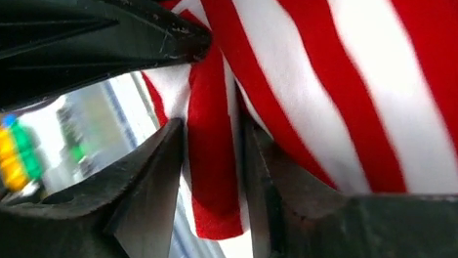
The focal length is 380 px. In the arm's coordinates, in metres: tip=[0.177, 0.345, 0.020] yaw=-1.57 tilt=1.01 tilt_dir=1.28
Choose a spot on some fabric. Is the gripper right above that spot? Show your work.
Fabric: at (368, 10)
Going straight down, the gripper lands at: (214, 128)
Error right in the picture ≈ 0.048 m
Error up in the picture ≈ 0.066 m
Picture right, in the arm's axes = (cos(yaw), sin(yaw)) = (cos(-1.57), sin(-1.57)) = (0.001, -1.000)
Picture up, in the arm's axes = (-sin(yaw), cos(yaw)) = (1.000, 0.001)
Move = error right × picture right + error up × picture up = 0.048 × (0.001, -1.000) + 0.066 × (1.000, 0.001) = (0.066, -0.048) m
Target = tip + move = (0.177, 0.345) + (0.066, -0.048) = (0.243, 0.297) m
Length of the move = √(0.066² + (-0.048)²) = 0.082 m
Lined up (within 0.02 m)? 0.082 ≥ 0.02, so no
